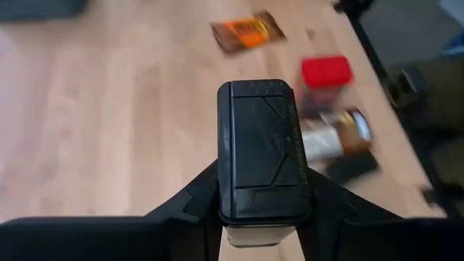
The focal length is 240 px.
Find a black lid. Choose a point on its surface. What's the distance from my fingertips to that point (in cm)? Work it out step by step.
Where the fingertips would meet: pixel (255, 173), depth ≈ 11.0 cm
Black lid: pixel (263, 170), depth ≈ 7.7 cm
Forward = object depth - fingertip depth = 7.7 - 11.0 = -3.3 cm
Right of the fingertips ≈ 0.0 cm
Down from the fingertips ≈ -0.7 cm
Distance = √(forward² + right² + down²) = √((-3.3)² + 0.0² + (-0.7)²) = 3.4 cm
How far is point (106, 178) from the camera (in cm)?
33.2
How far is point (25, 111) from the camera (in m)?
0.38
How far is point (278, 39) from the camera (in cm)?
43.6
